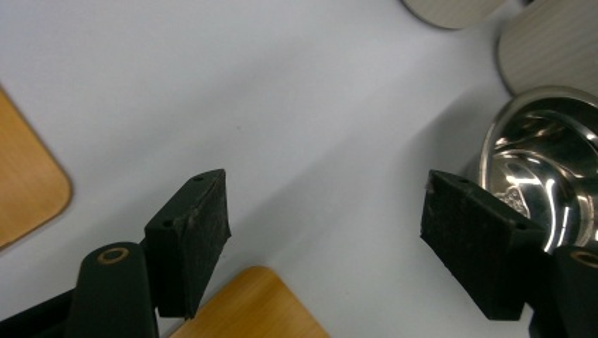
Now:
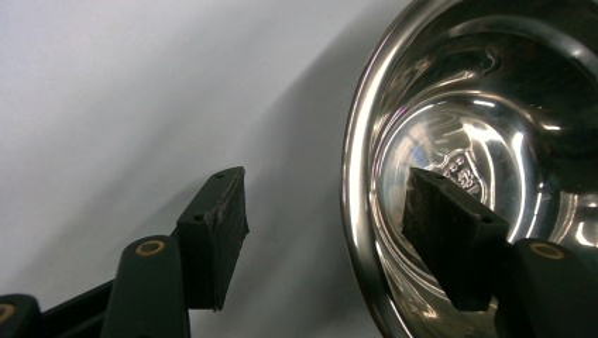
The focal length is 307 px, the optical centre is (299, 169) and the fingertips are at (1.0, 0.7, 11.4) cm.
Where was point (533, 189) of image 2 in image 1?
[560, 221]
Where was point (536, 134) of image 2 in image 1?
[566, 183]
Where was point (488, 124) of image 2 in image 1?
[533, 173]
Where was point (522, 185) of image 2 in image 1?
[553, 217]
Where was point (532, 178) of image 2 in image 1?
[560, 213]
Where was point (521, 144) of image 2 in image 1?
[551, 187]
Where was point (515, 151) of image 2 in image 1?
[549, 193]
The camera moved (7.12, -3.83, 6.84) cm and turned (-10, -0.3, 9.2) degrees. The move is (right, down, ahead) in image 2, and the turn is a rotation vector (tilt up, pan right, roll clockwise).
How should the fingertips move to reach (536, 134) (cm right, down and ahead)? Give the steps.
In image 1: (566, 183)
Lens distortion: small
Without the rotation = (566, 183) rotated by (10, 0.3, -9.2) degrees = (569, 85)
Disparity in y = 85 − 134 = -49 px
Pixels from centre = 85 − 169 = -84 px
Depth = (focal length × move down − pixels from centre × move ahead) ÷ disparity = (307 × (-3.83) − (-84) × 6.84) ÷ (-49) = (-1175.81 − (-574.56)) ÷ (-49) = -601.25 ÷ (-49) = 12.3 cm
Right of the camera = (x − centre x) × depth ÷ focal length = (536 − 299) × 12.3 ÷ 307 = 9.5 cm
Down from the camera = (y − centre y) × depth ÷ focal length = (134 − 169) × 12.3 ÷ 307 = -1.4 cm
From the fingertips = (right, down, depth) − fingertips = (9.5, -1.4, 12.3) − (1.0, 0.7, 11.4) = (8.5, -2.1, 0.9) cm
If I closed now, would that point be between the fingertips? no
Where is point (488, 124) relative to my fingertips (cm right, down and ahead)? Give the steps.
In image 1: (533, 173)
Lens distortion: small
Without the rotation = (533, 173) rotated by (10, 0.3, -9.2) degrees = (534, 80)
Disparity in x = 534 − 488 = 46 px
Pixels from centre = 534 − 299 = 235 px
Depth = (focal length × move right − pixels from centre × move ahead) ÷ disparity = (307 × 7.12 − 235 × 6.84) ÷ 46 = (2185.84 − 1607.4) ÷ 46 = 578.44 ÷ 46 = 12.6 cm
Right of the camera ≈ 7.9 cm
Down from the camera ≈ -1.9 cm
From the fingertips = (right, down, depth) − fingertips = (7.9, -1.9, 12.6) − (1.0, 0.7, 11.4) = (6.9, -2.6, 1.2) cm
If I closed now, would that point be between the fingertips? no
